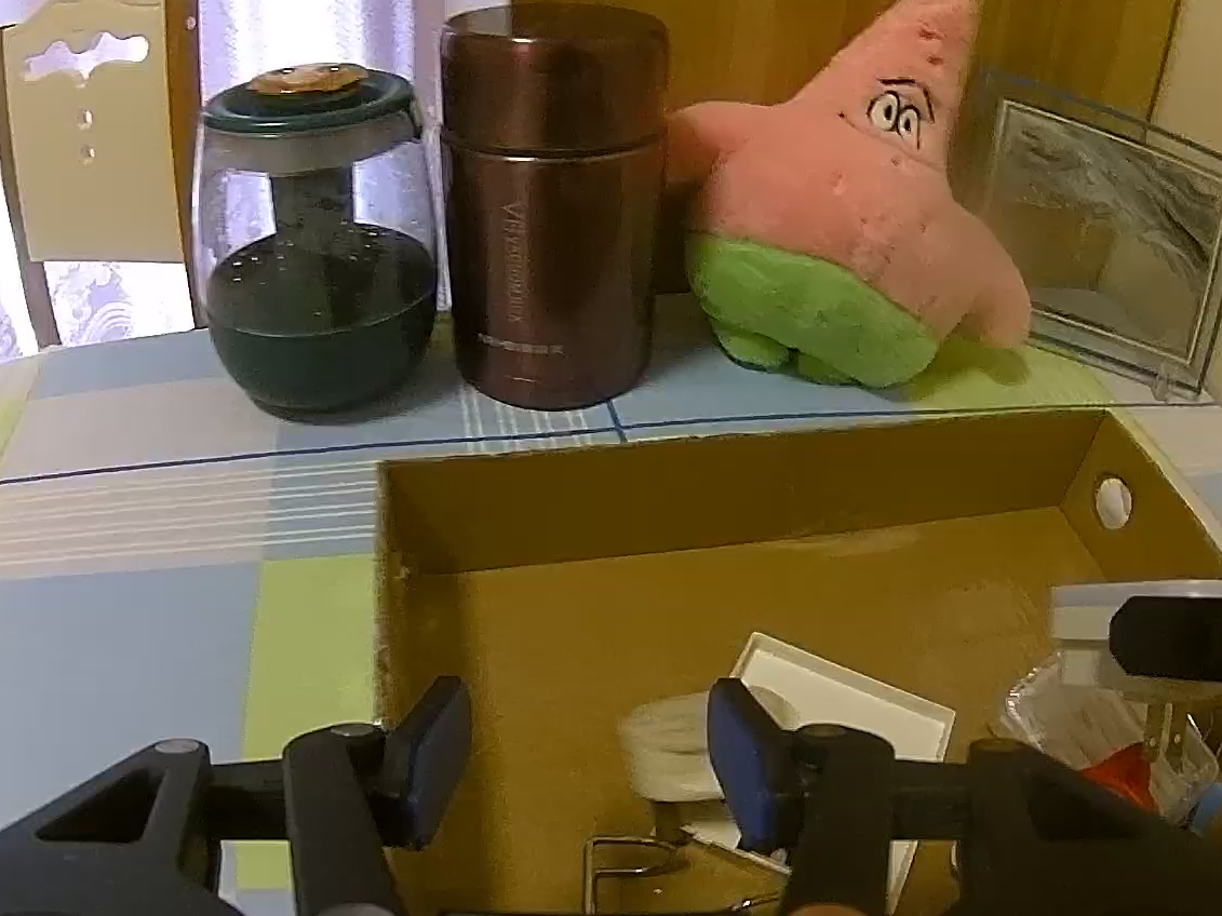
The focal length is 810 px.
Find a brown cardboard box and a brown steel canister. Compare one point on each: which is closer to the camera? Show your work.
Brown cardboard box: at (723, 471), depth ≈ 31.8 cm
Brown steel canister: at (555, 205), depth ≈ 35.1 cm
Comparison: 31.8 < 35.1
Answer: brown cardboard box
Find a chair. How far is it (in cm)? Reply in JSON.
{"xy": [96, 135], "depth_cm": 83.4}
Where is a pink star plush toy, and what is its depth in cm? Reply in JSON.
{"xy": [843, 211], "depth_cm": 36.6}
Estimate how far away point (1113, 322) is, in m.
0.470
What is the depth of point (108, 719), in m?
0.261
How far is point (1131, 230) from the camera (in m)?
0.439
